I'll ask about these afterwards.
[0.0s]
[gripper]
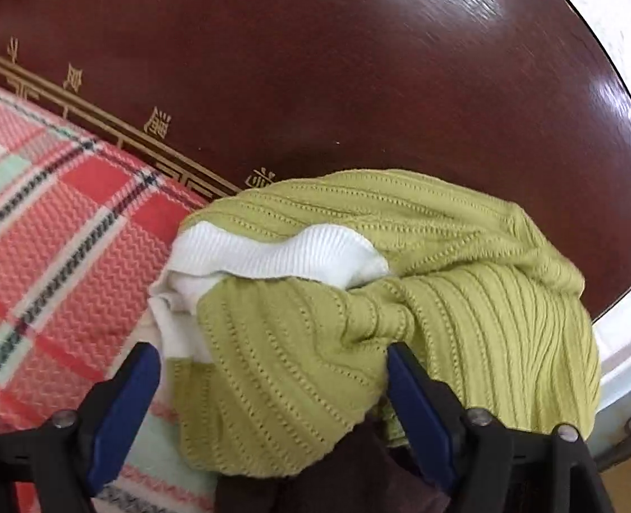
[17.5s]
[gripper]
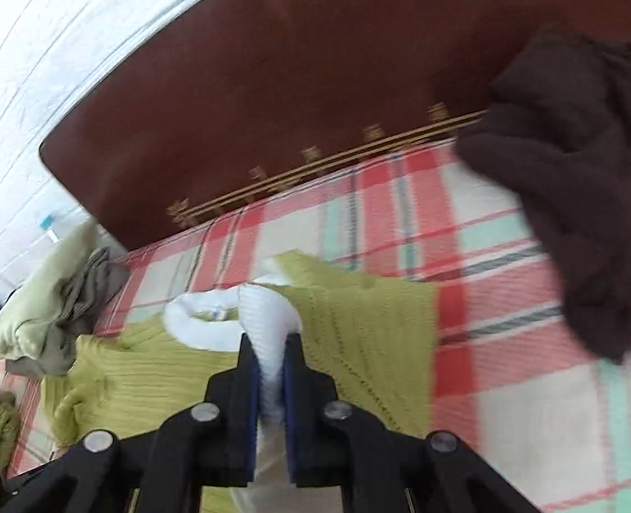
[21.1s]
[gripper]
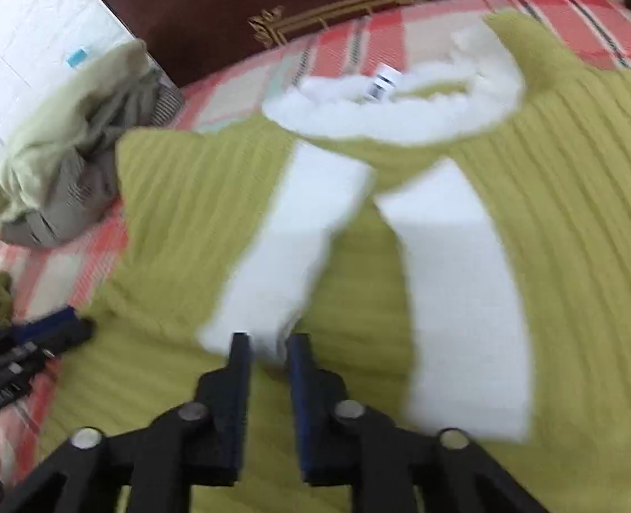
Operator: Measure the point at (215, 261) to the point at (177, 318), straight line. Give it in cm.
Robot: 3.2
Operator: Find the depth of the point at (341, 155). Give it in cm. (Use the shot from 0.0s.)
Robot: 18.1
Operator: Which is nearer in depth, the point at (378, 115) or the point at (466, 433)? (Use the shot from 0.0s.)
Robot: point at (466, 433)
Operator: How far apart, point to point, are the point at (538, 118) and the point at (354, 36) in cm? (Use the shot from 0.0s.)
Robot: 10.7
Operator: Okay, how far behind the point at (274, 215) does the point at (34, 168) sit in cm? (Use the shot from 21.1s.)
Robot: 8.1
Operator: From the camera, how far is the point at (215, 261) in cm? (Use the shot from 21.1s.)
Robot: 15.6
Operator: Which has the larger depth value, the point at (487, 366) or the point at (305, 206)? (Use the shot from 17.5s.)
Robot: point at (305, 206)
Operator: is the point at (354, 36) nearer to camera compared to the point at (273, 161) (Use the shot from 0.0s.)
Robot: Yes.
